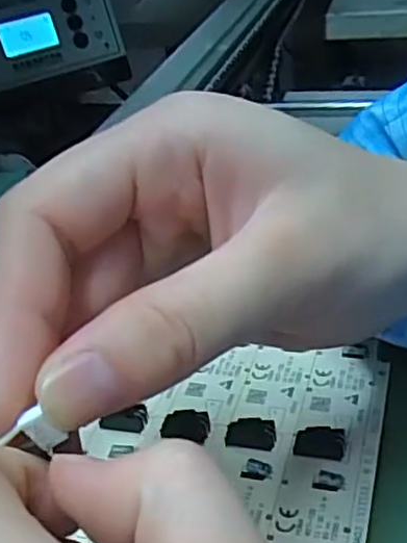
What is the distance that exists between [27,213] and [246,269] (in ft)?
0.15

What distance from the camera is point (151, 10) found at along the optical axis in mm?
1185

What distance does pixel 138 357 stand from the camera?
136 millimetres

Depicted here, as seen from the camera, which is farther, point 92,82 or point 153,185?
point 92,82

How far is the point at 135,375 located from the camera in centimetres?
13.7

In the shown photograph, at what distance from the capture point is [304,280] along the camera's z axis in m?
0.14

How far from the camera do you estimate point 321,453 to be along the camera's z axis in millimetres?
226

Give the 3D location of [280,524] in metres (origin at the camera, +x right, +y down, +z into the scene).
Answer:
(0.024, 0.079, 0.207)

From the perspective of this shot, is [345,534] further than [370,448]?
No

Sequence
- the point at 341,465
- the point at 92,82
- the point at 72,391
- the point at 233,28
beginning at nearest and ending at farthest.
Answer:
1. the point at 72,391
2. the point at 341,465
3. the point at 233,28
4. the point at 92,82

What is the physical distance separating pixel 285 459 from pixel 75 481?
0.12 m

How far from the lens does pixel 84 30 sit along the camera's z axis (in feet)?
2.17

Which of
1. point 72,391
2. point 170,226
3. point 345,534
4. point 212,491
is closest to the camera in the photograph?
point 212,491

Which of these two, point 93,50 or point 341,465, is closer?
point 341,465

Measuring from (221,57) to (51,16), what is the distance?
17.5 cm

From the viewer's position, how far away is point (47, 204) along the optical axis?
0.473 ft

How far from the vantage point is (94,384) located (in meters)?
0.14

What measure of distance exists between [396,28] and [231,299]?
0.95 metres

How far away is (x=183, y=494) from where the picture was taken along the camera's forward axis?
110mm

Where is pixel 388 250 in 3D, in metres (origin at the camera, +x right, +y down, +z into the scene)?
(0.042, -0.005, 0.153)

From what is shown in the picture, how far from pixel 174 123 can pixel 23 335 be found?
0.06m

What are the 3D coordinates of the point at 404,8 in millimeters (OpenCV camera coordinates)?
(286, -372, 981)
